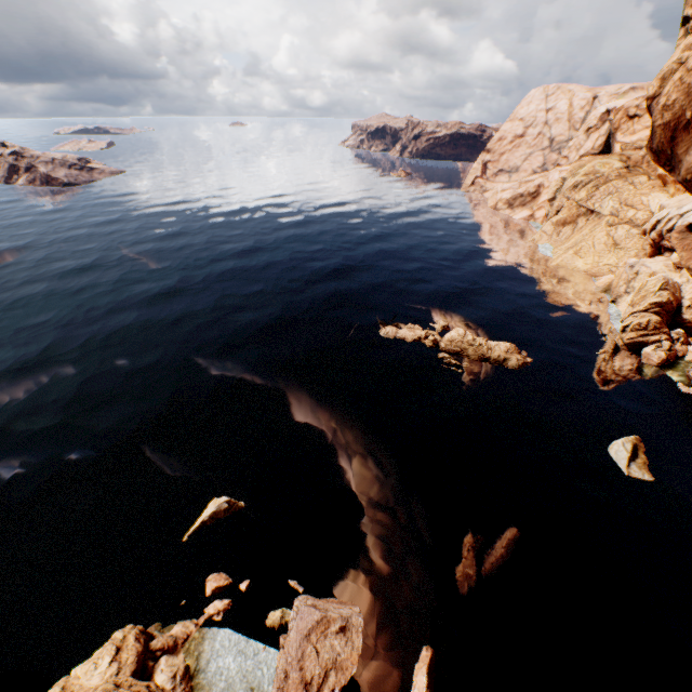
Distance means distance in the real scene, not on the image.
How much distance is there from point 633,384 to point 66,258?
8766 cm

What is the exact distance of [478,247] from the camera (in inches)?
2758

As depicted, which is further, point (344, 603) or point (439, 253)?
point (439, 253)

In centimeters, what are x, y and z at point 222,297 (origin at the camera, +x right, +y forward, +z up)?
(-1846, 5159, 717)

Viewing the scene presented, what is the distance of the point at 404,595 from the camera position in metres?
21.2

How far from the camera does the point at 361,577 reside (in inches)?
866

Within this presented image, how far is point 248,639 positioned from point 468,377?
29.3m

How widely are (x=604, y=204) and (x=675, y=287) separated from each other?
103ft

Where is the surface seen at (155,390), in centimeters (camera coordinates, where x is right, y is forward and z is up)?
(-1955, 3544, -460)

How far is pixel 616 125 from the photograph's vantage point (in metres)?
75.6

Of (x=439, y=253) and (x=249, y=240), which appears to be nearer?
(x=439, y=253)

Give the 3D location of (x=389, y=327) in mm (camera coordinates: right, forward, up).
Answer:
(5672, 44812, 2451)

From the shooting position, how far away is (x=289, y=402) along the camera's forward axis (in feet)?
113

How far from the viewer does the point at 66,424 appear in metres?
31.8

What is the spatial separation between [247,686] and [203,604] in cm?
500

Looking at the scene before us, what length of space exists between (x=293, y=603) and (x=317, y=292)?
132ft

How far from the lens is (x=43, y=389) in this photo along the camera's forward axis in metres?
35.4

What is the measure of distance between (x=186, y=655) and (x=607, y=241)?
249 ft

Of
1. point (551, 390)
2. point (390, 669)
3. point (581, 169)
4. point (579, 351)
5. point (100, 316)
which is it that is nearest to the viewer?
point (390, 669)

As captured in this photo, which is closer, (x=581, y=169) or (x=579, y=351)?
(x=579, y=351)

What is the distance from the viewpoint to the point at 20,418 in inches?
1268

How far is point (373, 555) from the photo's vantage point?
23078mm

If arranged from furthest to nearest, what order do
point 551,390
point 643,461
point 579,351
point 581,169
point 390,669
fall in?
point 581,169, point 579,351, point 551,390, point 643,461, point 390,669
